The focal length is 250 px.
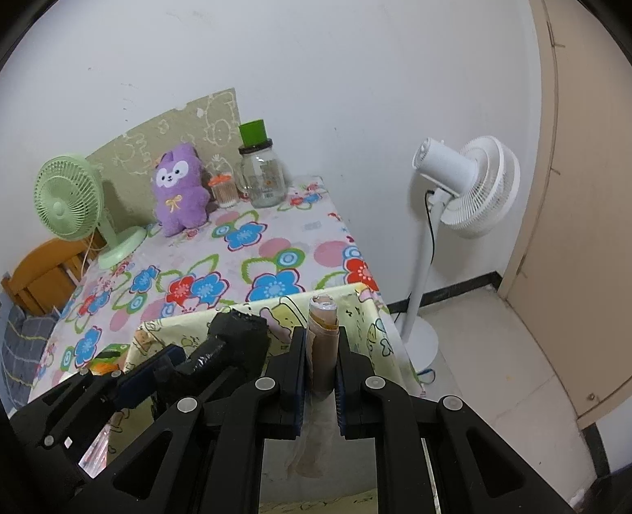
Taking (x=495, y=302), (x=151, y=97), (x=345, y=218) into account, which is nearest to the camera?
(x=151, y=97)

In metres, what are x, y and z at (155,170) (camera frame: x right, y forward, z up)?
(-0.399, 0.507, 0.223)

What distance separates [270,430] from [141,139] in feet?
2.366

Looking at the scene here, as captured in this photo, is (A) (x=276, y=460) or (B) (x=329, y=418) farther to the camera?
(A) (x=276, y=460)

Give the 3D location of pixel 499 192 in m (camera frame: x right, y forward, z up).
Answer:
(0.394, 0.422, 0.146)

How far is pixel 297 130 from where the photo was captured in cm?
57.6

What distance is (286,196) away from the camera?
0.564 metres

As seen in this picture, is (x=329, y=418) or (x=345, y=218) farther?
(x=345, y=218)

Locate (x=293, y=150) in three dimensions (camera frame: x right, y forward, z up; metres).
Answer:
(-0.058, 0.606, 0.274)

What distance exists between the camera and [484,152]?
479 millimetres

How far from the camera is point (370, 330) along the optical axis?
0.150 meters

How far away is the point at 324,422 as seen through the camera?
102 millimetres

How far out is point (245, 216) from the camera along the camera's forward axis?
0.517 metres

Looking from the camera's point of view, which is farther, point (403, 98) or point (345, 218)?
point (345, 218)

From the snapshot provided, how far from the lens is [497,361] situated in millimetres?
818

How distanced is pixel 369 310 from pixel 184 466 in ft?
0.456

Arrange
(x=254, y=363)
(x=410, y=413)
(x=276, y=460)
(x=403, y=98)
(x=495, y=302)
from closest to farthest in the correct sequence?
(x=410, y=413) → (x=254, y=363) → (x=276, y=460) → (x=403, y=98) → (x=495, y=302)

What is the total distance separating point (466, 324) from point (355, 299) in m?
1.111

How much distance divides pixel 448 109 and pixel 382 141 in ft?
0.808

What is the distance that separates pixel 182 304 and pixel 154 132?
18.91 inches

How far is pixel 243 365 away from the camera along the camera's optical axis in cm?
12.4

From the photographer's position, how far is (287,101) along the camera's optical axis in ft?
1.732

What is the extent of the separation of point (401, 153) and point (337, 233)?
409 millimetres
